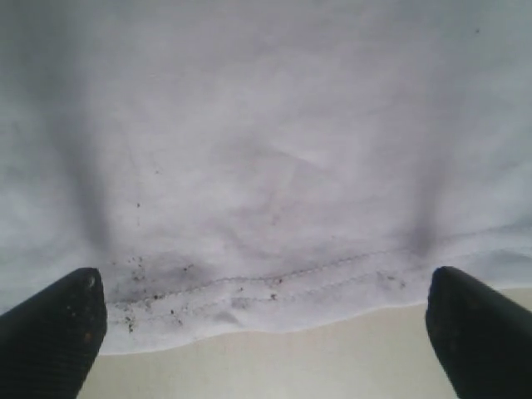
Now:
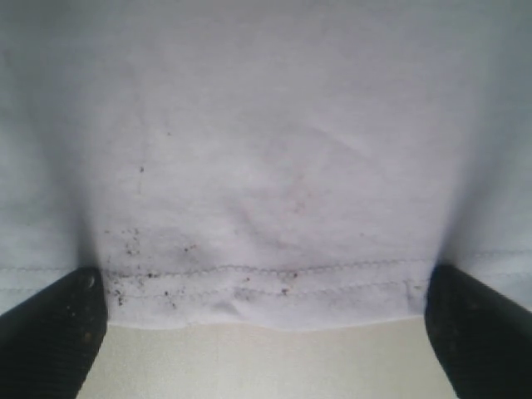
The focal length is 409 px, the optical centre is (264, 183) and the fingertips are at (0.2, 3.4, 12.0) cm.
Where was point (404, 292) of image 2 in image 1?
[379, 282]
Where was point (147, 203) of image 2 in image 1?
[146, 233]
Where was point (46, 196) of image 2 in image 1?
[60, 238]
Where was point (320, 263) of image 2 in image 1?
[301, 267]
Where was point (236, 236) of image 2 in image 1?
[226, 252]
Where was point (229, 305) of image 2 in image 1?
[229, 315]
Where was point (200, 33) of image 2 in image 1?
[172, 86]
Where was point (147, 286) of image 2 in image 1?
[154, 307]
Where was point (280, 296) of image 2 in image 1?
[270, 301]
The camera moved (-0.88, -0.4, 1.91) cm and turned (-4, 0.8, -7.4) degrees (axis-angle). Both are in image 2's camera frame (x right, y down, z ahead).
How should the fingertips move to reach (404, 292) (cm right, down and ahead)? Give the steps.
Match in image 1: (379, 282)
Lens distortion: small
Corrected for the turn = (379, 282) rotated by (4, -0.8, 7.4) degrees = (360, 265)
Disparity in x = 360 - 404 = -44 px
Pixels from centre = 360 - 264 = 96 px
Depth = (focal length · move right - pixels from centre · move ahead) / disparity = (409 · (-0.88) - 96 · 1.91) / (-44) = (-359.92 - 183.36) / (-44) = -543.28 / (-44) = 12.3 cm
Right of the camera = (x - centre x) · depth / focal length = (404 - 264) · 12.3 / 409 = 4.2 cm
Down from the camera = (y - centre y) · depth / focal length = (292 - 183) · 12.3 / 409 = 3.3 cm
Offset = (right, down, depth) - fingertips = (4.2, 3.3, 12.3) - (0.2, 3.4, 12.0) = (4.0, -0.1, 0.3) cm
Between the fingers? maybe
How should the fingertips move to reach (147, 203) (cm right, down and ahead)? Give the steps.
Match in image 1: (146, 233)
Lens distortion: small
Corrected for the turn = (146, 233) rotated by (4, -0.8, 7.4) degrees = (137, 189)
Disparity in y = 189 - 203 = -14 px
Pixels from centre = 189 - 183 = 6 px
Depth = (focal length · move down - pixels from centre · move ahead) / disparity = (409 · (-0.4) - 6 · 1.91) / (-14) = (-163.6 - 11.46) / (-14) = -175.06 / (-14) = 12.5 cm
Right of the camera = (x - centre x) · depth / focal length = (147 - 264) · 12.5 / 409 = -3.6 cm
Down from the camera = (y - centre y) · depth / focal length = (203 - 183) · 12.5 / 409 = 0.6 cm
Offset = (right, down, depth) - fingertips = (-3.6, 0.6, 12.5) - (0.2, 3.4, 12.0) = (-3.8, -2.8, 0.5) cm
Between the fingers? no
